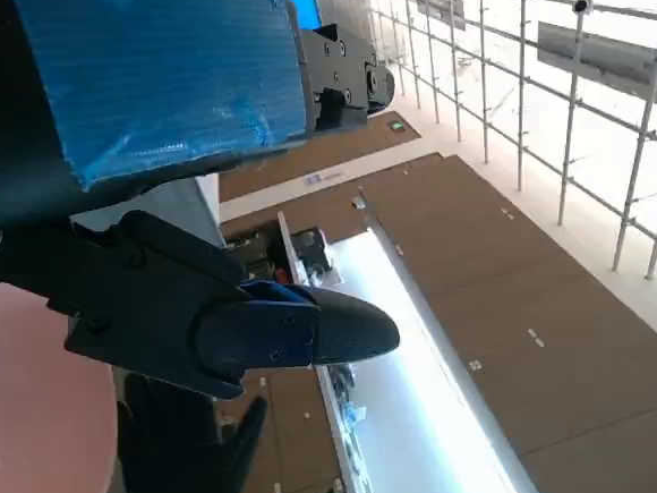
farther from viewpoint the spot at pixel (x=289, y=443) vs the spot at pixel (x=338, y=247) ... the spot at pixel (x=338, y=247)
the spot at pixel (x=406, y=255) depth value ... 2.8 meters
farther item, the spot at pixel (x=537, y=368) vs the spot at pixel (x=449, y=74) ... the spot at pixel (x=449, y=74)
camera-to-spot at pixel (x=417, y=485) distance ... 2.0 meters
